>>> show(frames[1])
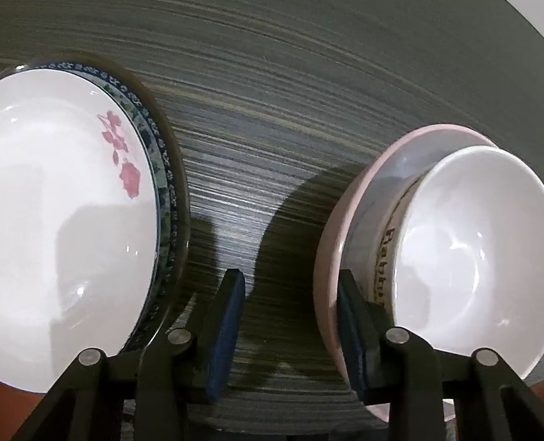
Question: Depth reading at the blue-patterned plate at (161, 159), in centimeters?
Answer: Approx. 13.7 cm.

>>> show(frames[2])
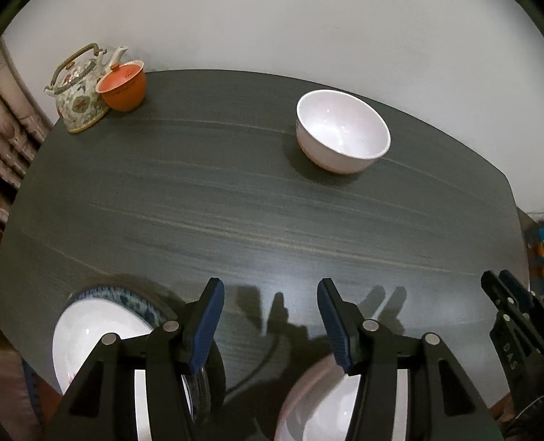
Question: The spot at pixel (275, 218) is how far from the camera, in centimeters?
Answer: Approx. 22.6 cm.

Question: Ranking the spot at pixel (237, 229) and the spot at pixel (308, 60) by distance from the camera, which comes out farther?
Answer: The spot at pixel (308, 60).

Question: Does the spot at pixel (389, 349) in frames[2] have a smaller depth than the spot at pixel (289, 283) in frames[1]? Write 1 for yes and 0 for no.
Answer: 1

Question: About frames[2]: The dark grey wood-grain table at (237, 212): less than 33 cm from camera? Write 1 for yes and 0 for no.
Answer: 1

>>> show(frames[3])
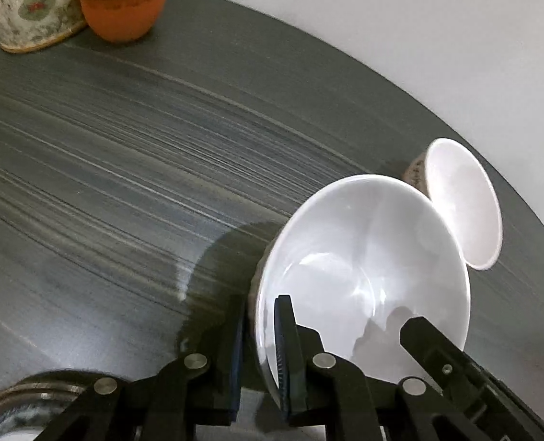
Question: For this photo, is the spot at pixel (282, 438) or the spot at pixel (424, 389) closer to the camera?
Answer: The spot at pixel (424, 389).

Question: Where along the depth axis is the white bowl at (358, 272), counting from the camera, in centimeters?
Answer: Approx. 15.5 cm.

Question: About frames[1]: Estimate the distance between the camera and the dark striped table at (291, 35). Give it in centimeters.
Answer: Approx. 18.6 cm.

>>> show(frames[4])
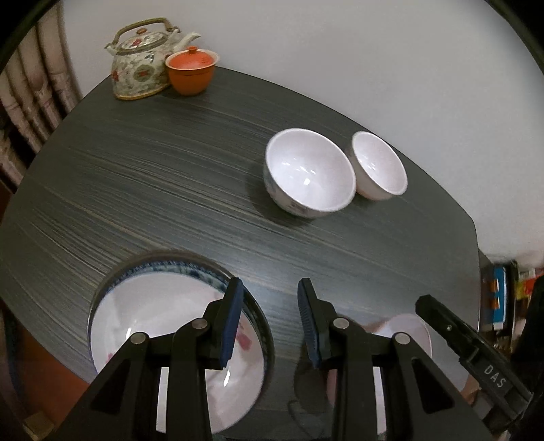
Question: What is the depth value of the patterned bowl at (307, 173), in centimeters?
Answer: Approx. 28.0 cm.

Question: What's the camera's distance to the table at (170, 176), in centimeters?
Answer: Approx. 24.1 cm.

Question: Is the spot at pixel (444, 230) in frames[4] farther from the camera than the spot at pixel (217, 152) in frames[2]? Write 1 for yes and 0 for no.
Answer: 1

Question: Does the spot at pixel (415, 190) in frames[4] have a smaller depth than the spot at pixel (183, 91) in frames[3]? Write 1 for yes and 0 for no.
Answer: 0

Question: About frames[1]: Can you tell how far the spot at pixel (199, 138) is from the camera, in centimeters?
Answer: Approx. 16.7 cm.

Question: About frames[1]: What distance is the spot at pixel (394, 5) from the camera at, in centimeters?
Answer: Approx. 21.3 cm.

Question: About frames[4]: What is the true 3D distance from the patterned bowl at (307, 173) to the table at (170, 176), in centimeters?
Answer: Approx. 18.4 cm.

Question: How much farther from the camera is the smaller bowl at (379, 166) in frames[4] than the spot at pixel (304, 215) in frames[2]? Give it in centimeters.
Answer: 8.8 cm.

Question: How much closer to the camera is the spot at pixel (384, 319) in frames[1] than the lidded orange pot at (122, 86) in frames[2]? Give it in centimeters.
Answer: 12.7 cm.

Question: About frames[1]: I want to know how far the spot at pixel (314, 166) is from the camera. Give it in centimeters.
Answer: Approx. 18.2 cm.

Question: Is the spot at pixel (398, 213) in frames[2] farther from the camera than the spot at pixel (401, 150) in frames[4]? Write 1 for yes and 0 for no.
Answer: 0

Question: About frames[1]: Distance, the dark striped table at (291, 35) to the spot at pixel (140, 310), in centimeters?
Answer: Approx. 19.5 cm.

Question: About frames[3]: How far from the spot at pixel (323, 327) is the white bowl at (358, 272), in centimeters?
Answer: Approx. 3.5 cm.

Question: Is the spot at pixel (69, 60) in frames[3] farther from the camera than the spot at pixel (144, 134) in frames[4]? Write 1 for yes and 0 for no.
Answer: 0

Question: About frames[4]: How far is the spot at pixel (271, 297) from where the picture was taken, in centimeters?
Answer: Approx. 23.0 cm.

